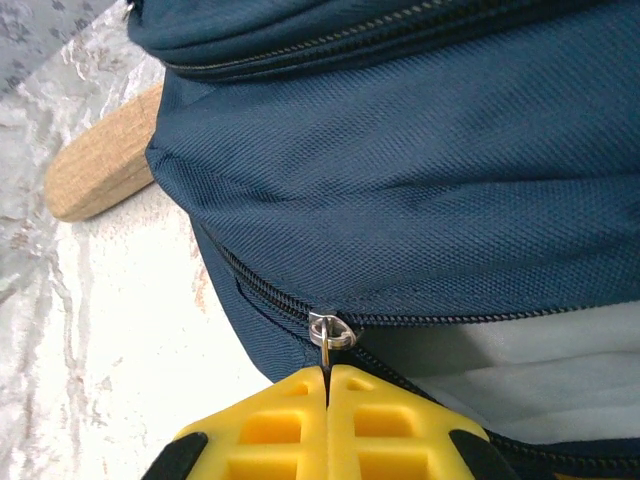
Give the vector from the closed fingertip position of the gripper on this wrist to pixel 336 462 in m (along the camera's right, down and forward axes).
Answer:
(0.001, -0.004, -0.038)

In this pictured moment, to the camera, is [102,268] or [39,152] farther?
[39,152]

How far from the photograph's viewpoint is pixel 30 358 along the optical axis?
0.27 metres

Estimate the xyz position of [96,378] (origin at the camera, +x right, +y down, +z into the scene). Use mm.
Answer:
(-141, 87, 241)

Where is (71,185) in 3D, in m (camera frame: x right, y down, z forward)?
(-0.182, -0.039, 0.281)

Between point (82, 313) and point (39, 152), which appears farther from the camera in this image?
point (39, 152)

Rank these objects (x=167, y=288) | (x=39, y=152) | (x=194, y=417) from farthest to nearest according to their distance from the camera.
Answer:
(x=39, y=152) > (x=167, y=288) > (x=194, y=417)

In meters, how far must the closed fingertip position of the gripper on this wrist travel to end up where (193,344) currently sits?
0.15

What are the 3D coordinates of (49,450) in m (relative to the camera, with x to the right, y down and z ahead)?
(-0.163, 0.126, 0.232)

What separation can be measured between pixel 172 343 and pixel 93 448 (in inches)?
2.84

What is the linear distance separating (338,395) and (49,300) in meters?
0.29

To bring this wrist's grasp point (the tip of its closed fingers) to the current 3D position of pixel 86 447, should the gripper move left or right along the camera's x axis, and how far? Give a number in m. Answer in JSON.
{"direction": "left", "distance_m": 0.137}

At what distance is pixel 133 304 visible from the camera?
25.5 centimetres

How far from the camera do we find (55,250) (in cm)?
30.7

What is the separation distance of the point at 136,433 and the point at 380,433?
0.646 ft

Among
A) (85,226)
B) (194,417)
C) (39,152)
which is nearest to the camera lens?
(194,417)

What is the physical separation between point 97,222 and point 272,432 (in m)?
0.29

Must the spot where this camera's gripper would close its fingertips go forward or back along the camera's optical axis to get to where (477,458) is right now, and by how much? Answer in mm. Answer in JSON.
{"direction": "back", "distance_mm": 38}

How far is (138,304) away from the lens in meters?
0.25

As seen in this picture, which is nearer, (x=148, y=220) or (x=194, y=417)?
(x=194, y=417)

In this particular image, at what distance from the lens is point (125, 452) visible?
0.21 metres

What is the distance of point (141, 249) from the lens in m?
0.27

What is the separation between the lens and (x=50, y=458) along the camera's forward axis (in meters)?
0.23

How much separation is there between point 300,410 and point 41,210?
14.29 inches

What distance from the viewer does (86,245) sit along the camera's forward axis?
29.6cm

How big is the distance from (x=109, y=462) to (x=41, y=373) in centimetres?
9.0

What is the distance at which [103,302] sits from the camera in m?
0.27
